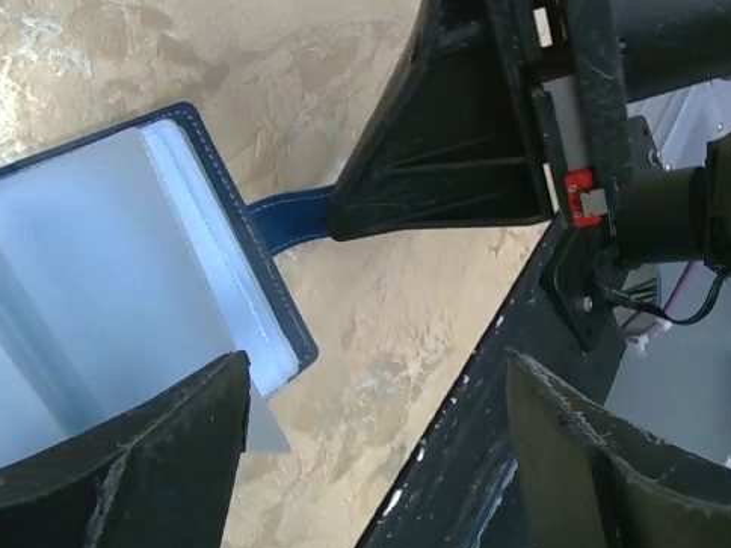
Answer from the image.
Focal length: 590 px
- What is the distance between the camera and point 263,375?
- 20.9 centimeters from the camera.
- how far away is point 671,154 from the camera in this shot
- Maybe 50.5 centimeters.
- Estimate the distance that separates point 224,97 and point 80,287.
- About 8.7 centimeters, straight-line.
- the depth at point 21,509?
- 6.3 centimeters or so.
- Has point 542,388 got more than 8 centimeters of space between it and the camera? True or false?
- true
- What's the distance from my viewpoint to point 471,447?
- I'd estimate 30.2 centimeters.
